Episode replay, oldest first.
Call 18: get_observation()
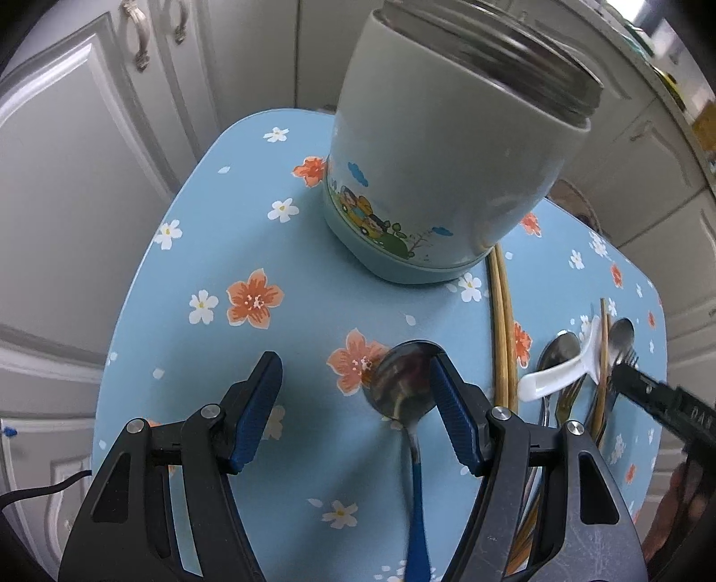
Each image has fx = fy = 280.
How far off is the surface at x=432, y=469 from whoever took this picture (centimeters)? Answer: Close to 12.0 cm.
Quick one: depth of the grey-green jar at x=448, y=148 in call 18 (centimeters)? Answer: Maybe 6.7 cm.
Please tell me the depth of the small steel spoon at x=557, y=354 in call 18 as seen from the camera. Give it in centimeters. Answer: The depth is 13.0 cm.
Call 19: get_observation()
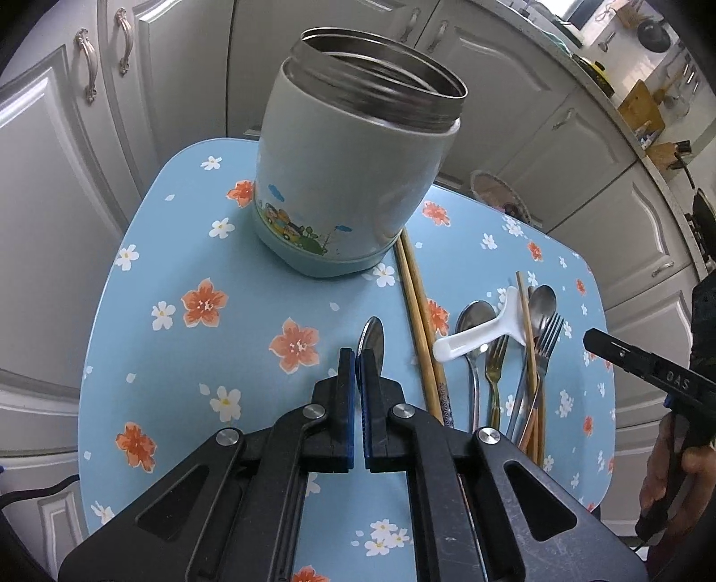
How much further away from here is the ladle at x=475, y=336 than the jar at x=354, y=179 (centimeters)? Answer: About 5.3 cm.
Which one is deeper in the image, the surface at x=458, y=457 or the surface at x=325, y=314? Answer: The surface at x=325, y=314 is more distant.
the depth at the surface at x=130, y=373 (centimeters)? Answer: Around 12.0 cm.
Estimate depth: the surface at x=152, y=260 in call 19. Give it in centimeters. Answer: It's 15.0 cm away.
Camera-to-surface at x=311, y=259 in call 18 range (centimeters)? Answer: The surface at x=311, y=259 in call 18 sits about 14.8 cm away.
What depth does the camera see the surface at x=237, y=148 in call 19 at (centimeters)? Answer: Somewhere near 20.7 cm.
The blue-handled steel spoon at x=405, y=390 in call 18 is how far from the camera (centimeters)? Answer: Roughly 12.1 cm from the viewpoint.
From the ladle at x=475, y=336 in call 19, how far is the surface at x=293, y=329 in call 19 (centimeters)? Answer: Roughly 11.2 cm.
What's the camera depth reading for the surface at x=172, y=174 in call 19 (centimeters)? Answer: Approximately 17.8 cm.
